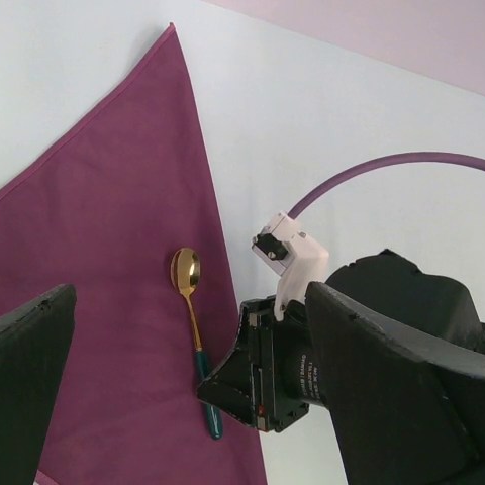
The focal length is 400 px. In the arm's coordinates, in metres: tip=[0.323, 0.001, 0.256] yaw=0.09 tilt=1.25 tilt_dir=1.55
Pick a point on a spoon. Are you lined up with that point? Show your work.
Spoon: at (198, 338)
Spot straight below the gripper: (114, 350)
Offset right in the picture ≈ 0.083 m
Offset up in the picture ≈ 0.014 m
Picture right, in the arm's axes = (cos(yaw), sin(yaw)) = (cos(0.09), sin(0.09)) = (0.996, 0.090)
Picture up, in the arm's axes = (-sin(yaw), cos(yaw)) = (-0.090, 0.996)
Move = offset right * picture right + offset up * picture up = 0.083 * (0.996, 0.090) + 0.014 * (-0.090, 0.996) = (0.081, 0.021) m
Goal = tip + move = (0.323, 0.001) + (0.081, 0.021) = (0.404, 0.022) m
Distance to move = sqrt(0.081^2 + 0.021^2) = 0.084 m
Lined up (within 0.02 m)? 0.084 >= 0.02, so no
